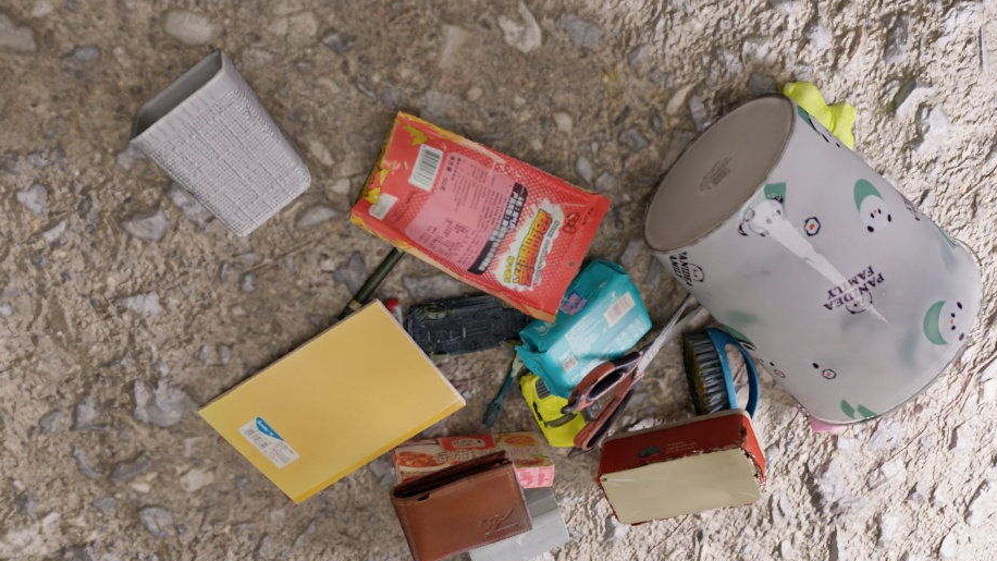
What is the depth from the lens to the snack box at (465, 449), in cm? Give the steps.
Edges: (392, 460), (551, 460)
Physical size parallel to the image plane ≈ 16.0 cm
Size in the image = 551 − 392 = 159 px
Focal length ≈ 1000 px
Distance = focal length × physical size ÷ size in the image = 1000 × 16.0 ÷ 159 = 100.6 cm
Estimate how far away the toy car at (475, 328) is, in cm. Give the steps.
Edges: (408, 333), (527, 315)
Physical size parallel to the image plane ≈ 11.6 cm
Size in the image = √((527 − 408)² + (333 − 315)²) = 120 px
Distance = focal length × physical size ÷ size in the image = 1000 × 11.6 ÷ 120 = 96.7 cm
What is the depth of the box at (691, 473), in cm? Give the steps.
Edges: (599, 485), (762, 451)
Physical size parallel to the image plane ≈ 17.6 cm
Size in the image = √((762 − 599)² + (485 − 451)²) = 167 px
Distance = focal length × physical size ÷ size in the image = 1000 × 17.6 ÷ 167 = 105.4 cm
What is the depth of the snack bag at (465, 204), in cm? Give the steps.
Edges: (375, 164), (582, 263)
Physical size parallel to the image plane ≈ 20.3 cm
Size in the image = √((582 − 375)² + (263 − 164)²) = 229 px
Distance = focal length × physical size ÷ size in the image = 1000 × 20.3 ÷ 229 = 88.6 cm
